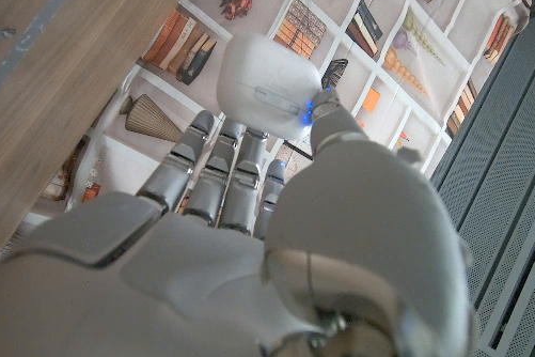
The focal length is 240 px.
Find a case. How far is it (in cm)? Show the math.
Position in the image: (268, 74)
Edge pixels: (220, 71), (312, 99)
Size in the image = √((312 − 220)² + (99 − 71)²) = 96 px
Physical size ≈ 5.0 cm
Distance = focal length × physical size / size in the image = 240 × 5.0 / 96 = 12.5 cm
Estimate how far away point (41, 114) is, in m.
0.31
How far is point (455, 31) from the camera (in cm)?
71.9
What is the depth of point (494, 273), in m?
1.04
